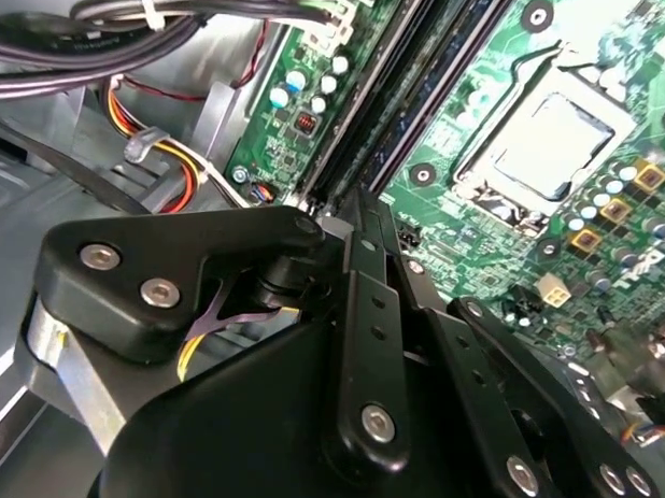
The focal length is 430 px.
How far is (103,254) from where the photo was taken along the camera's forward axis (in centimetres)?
7.3

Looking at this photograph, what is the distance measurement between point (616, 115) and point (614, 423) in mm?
157

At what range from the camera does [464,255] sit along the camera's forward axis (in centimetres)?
21.7

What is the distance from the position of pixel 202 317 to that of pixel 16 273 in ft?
0.181

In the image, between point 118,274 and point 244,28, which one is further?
point 244,28

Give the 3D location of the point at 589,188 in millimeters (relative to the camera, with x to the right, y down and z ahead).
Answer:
(116, -27, 190)

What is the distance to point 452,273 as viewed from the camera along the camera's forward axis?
223 millimetres

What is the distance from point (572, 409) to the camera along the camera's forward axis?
0.094 meters

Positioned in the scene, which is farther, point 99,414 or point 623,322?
point 623,322

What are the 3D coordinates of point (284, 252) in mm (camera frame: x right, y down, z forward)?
(-12, 1, 106)

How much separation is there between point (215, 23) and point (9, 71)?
0.300ft

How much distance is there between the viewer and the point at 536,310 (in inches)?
8.64

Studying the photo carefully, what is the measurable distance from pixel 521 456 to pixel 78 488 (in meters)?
0.174

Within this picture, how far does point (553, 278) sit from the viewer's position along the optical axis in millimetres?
214

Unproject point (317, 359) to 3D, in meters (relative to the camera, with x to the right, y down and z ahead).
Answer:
(-0.003, 0.020, 0.079)

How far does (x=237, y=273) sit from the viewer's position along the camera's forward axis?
0.329 ft

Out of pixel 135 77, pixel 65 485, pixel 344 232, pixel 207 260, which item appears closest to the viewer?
pixel 207 260

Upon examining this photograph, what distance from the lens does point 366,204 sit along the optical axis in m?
0.154

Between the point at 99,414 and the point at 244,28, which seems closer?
the point at 99,414

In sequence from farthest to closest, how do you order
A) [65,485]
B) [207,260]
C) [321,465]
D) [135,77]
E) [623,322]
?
[623,322], [135,77], [65,485], [207,260], [321,465]

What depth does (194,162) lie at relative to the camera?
184 millimetres

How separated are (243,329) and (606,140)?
0.709ft

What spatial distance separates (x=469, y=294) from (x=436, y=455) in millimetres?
168
